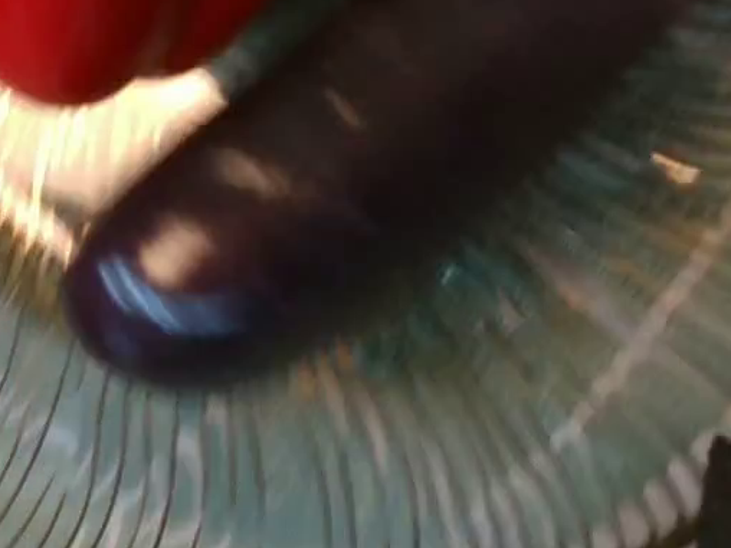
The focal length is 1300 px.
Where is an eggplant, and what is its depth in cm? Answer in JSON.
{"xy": [371, 154], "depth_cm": 15.8}
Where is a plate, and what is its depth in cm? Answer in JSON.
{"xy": [112, 469], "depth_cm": 20.1}
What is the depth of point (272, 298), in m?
0.17
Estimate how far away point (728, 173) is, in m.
0.18
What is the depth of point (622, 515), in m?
0.19
